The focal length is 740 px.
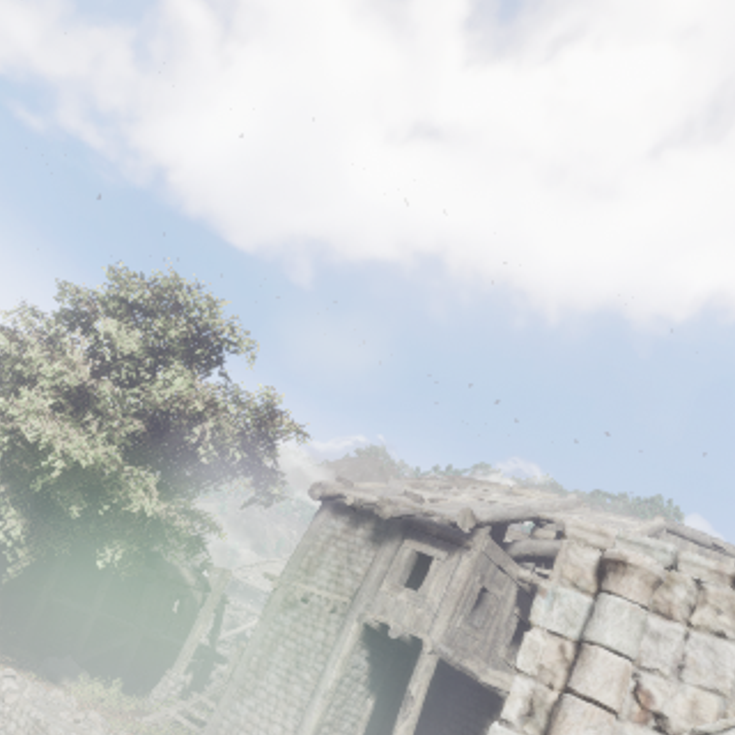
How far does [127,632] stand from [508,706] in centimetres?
2410

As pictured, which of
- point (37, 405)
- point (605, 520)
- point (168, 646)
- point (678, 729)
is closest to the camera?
point (678, 729)

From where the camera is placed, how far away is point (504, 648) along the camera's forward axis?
19432 mm

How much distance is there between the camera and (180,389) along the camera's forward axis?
772 inches

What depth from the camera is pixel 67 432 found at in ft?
57.2

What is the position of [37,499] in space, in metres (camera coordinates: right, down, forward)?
(-10.22, 4.19, 21.51)

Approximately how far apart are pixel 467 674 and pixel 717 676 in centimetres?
1072

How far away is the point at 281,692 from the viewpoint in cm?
1805

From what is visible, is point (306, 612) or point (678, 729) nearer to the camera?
point (678, 729)

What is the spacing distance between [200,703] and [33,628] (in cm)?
890

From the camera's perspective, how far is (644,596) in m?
9.02

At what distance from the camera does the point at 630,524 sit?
66.6 ft

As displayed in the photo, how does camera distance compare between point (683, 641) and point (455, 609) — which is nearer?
point (683, 641)

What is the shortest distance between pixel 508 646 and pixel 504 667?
853 mm

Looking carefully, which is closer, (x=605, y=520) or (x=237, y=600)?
(x=605, y=520)

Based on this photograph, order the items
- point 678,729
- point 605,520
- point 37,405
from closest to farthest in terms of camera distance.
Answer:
point 678,729
point 37,405
point 605,520

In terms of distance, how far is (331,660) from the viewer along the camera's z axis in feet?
58.5

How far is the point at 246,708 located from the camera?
18.2 m

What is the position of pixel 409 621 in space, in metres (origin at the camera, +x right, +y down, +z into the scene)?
(0.95, 6.33, 17.83)

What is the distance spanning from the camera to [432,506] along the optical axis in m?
19.7

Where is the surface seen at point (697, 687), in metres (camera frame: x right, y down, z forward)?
(3.64, 3.66, 8.46)

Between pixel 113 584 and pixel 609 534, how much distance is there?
87.6ft

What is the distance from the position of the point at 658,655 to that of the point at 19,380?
733 inches
